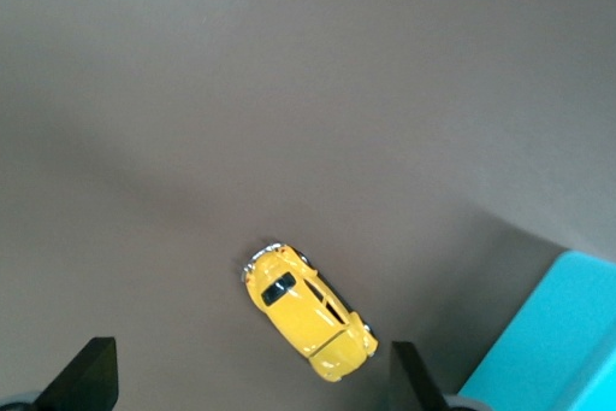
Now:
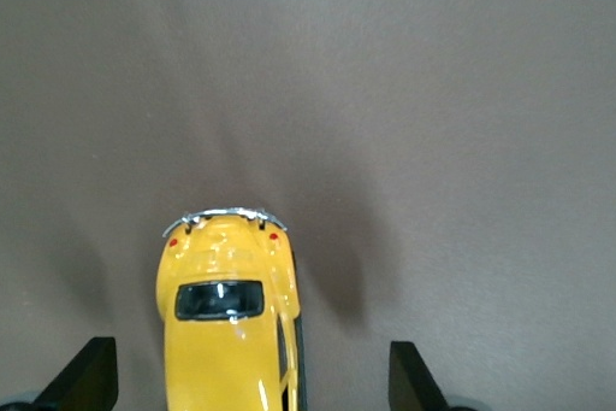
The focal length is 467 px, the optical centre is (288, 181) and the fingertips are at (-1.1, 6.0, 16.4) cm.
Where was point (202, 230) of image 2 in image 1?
[256, 268]
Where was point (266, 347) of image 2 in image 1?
[307, 294]
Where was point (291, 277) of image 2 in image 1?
[302, 262]
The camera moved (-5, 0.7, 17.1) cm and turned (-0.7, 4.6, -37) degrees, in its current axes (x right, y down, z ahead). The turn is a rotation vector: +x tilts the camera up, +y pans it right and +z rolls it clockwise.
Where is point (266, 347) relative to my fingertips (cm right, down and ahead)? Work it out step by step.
Match in image 1: (307, 294)
Lens distortion: small
Corrected for the turn = (307, 294) rotated by (0.7, -4.6, 37) degrees = (202, 266)
Disparity in y = 266 − 347 = -81 px
Pixels from centre = 266 − 181 = 85 px
Depth = (focal length × move down − pixels from centre × move ahead) ÷ disparity = (467 × 0.7 − 85 × 17.1) ÷ (-81) = (326.9 − 1453.5) ÷ (-81) = -1126.6 ÷ (-81) = 13.9 cm
Right of the camera = (x − centre x) × depth ÷ focal length = (266 − 288) × 13.9 ÷ 467 = -0.7 cm
Down from the camera = (y − centre y) × depth ÷ focal length = (347 − 181) × 13.9 ÷ 467 = 4.9 cm
From the fingertips = (right, down, depth) − fingertips = (-0.7, 4.9, 13.9) − (-1.1, 6.0, 16.4) = (0.4, -1.1, -2.5) cm
Between the fingers? maybe
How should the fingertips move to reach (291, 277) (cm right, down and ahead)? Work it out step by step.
Match in image 1: (302, 262)
Lens distortion: small
Corrected for the turn = (302, 262) rotated by (0.7, -4.6, 37) degrees = (217, 237)
Disparity in x = 217 − 291 = -74 px
Pixels from centre = 217 − 288 = -71 px
Depth = (focal length × move right − pixels from centre × move ahead) ÷ disparity = (467 × (-5) − (-71) × 17.1) ÷ (-74) = (-2335 − (-1214.1)) ÷ (-74) = -1120.9 ÷ (-74) = 15.1 cm
Right of the camera = (x − centre x) × depth ÷ focal length = (291 − 288) × 15.1 ÷ 467 = 0.1 cm
Down from the camera = (y − centre y) × depth ÷ focal length = (277 − 181) × 15.1 ÷ 467 = 3.1 cm
From the fingertips = (right, down, depth) − fingertips = (0.1, 3.1, 15.1) − (-1.1, 6.0, 16.4) = (1.2, -2.9, -1.3) cm
Between the fingers? no
